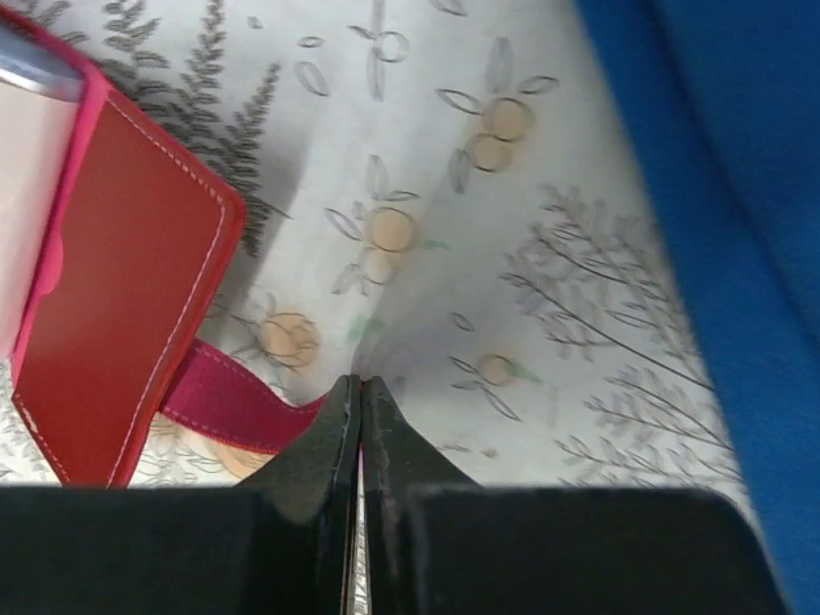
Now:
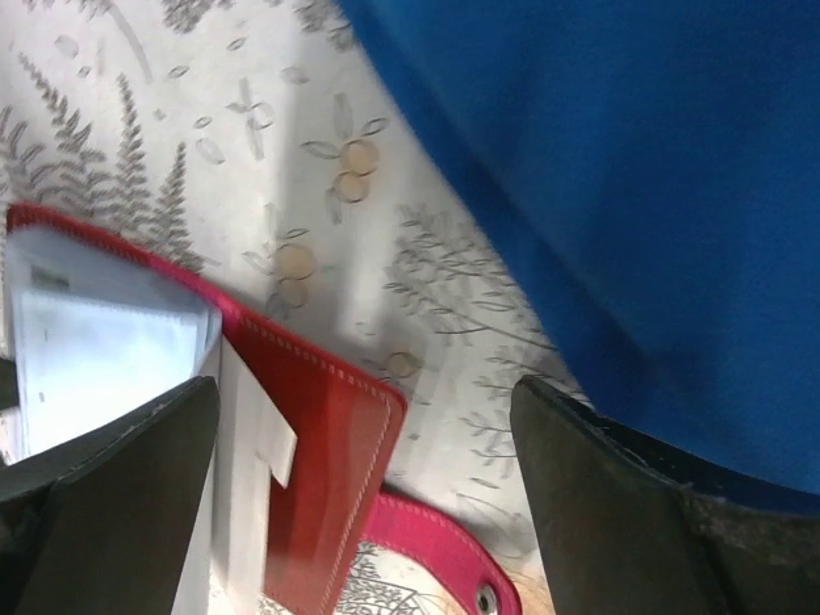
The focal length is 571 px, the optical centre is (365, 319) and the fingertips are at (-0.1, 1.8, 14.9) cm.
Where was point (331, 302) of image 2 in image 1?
[426, 285]
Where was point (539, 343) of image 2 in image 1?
[676, 370]
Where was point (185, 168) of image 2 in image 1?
[274, 95]
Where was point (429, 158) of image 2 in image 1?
[617, 127]
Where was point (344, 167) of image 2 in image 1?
[486, 128]
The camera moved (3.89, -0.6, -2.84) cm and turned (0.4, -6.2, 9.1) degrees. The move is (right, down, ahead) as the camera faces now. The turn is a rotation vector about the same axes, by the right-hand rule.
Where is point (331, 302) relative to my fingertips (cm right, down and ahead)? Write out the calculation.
In image 1: (426, 285)
Lens distortion: small
With the camera's turn undone = (426, 285) rotated by (-0.4, 6.2, -9.1) degrees = (483, 274)
Shift in x = 483 - 331 = 152 px
Pixels from centre = 483 - 365 = 118 px
Depth = (focal length × move right - pixels from centre × move ahead) / shift = (571 × 3.89 - 118 × (-2.84)) / 152 = (2221.19 - (-335.12)) / 152 = 2556.31 / 152 = 16.8 cm
Right of the camera = (x - centre x) × depth / focal length = (331 - 365) × 16.8 / 571 = -1.0 cm
Down from the camera = (y - centre y) × depth / focal length = (302 - 319) × 16.8 / 571 = -0.5 cm
From the fingertips = (right, down, depth) - fingertips = (-1.0, -0.5, 16.8) - (-0.1, 1.8, 14.9) = (-0.9, -2.3, 1.9) cm
Would the fingertips close on that exact spot? no
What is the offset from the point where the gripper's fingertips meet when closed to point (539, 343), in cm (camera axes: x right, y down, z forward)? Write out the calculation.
In image 1: (676, 370)
Lens distortion: small
With the camera's turn undone = (676, 370) rotated by (-0.4, 6.2, -9.1) degrees = (766, 319)
Shift in x = 766 - 539 = 227 px
Pixels from centre = 766 - 365 = 401 px
Depth = (focal length × move right - pixels from centre × move ahead) / shift = (571 × 3.89 - 401 × (-2.84)) / 227 = (2221.19 - (-1138.84)) / 227 = 3360.03 / 227 = 14.8 cm
Right of the camera = (x - centre x) × depth / focal length = (539 - 365) × 14.8 / 571 = 4.5 cm
Down from the camera = (y - centre y) × depth / focal length = (343 - 319) × 14.8 / 571 = 0.6 cm
From the fingertips = (right, down, depth) - fingertips = (4.5, 0.6, 14.8) - (-0.1, 1.8, 14.9) = (4.6, -1.2, -0.1) cm
Would the fingertips close on that exact spot? maybe
